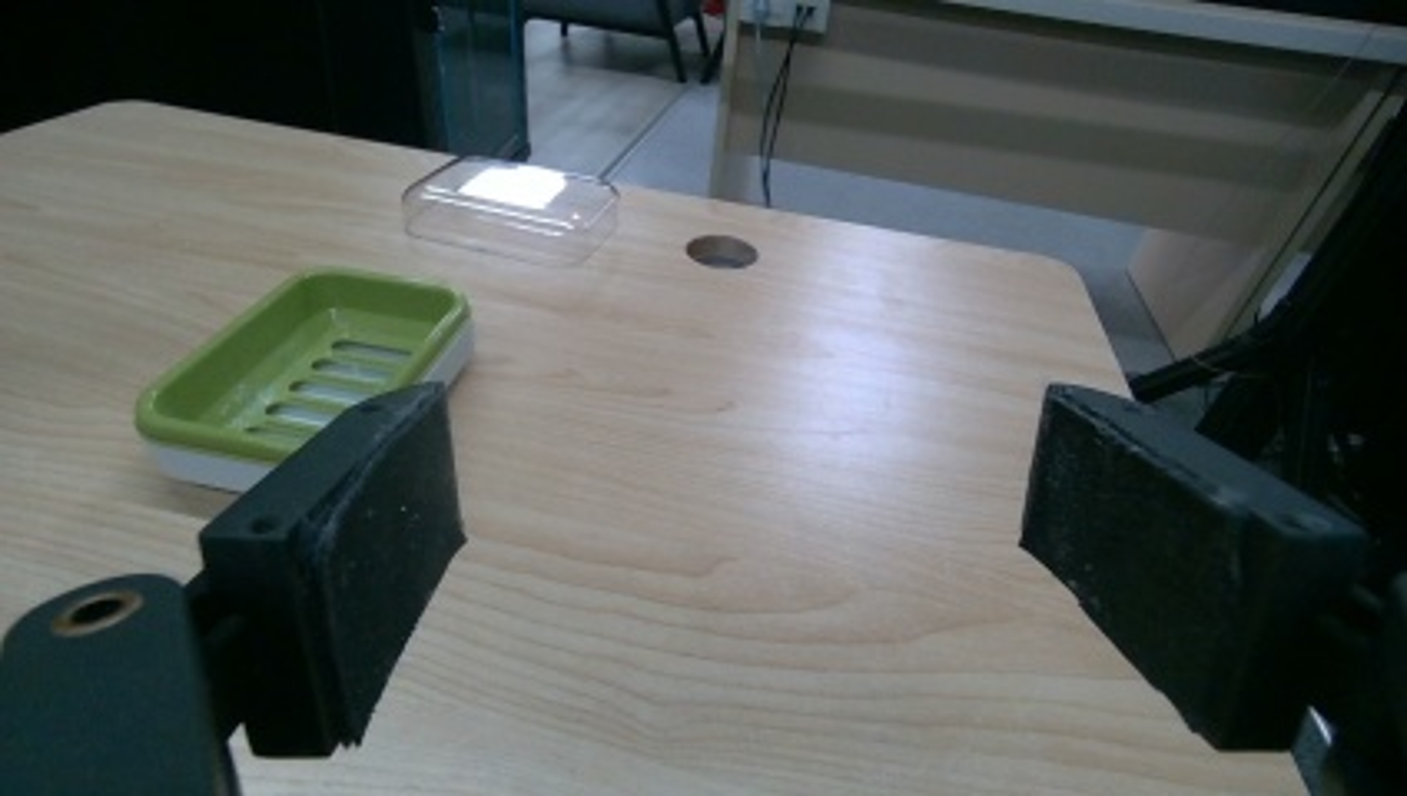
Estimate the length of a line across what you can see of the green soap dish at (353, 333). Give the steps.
Real size ≈ 13.9 cm
Edges: (149, 445), (450, 290)
Size in the image = √((450 − 149)² + (445 − 290)²) = 339 px
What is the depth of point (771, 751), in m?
0.225
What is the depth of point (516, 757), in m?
0.217
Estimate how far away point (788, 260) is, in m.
0.487
